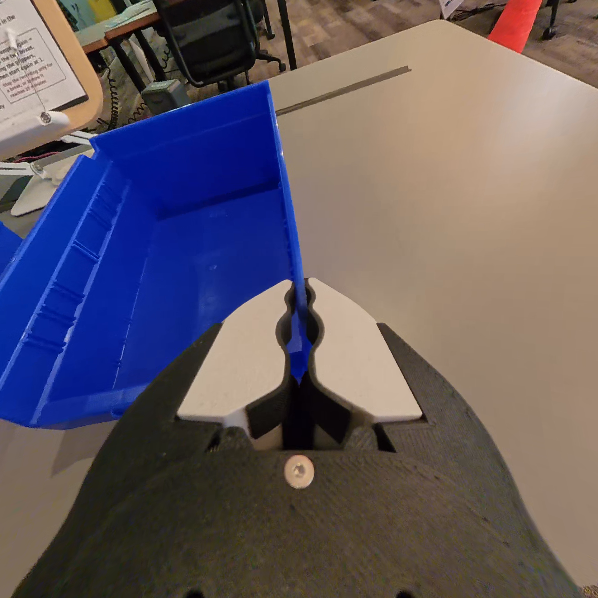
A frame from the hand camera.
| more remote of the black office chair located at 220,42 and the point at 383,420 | the black office chair located at 220,42 |
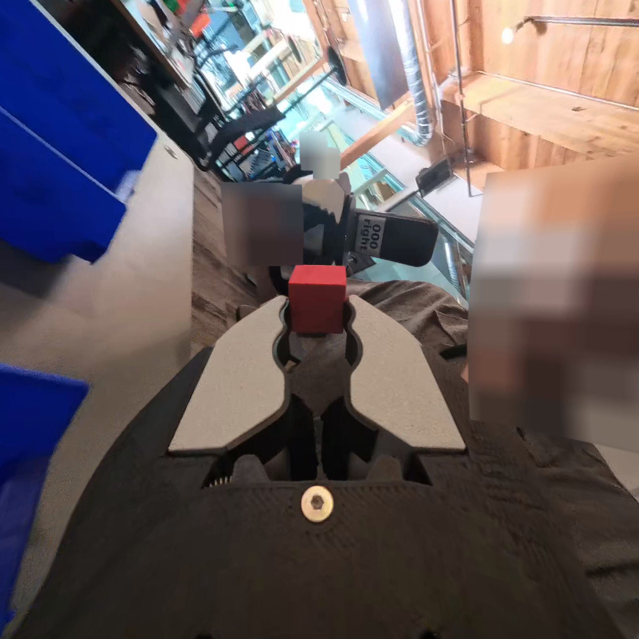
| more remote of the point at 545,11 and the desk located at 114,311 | the point at 545,11 |
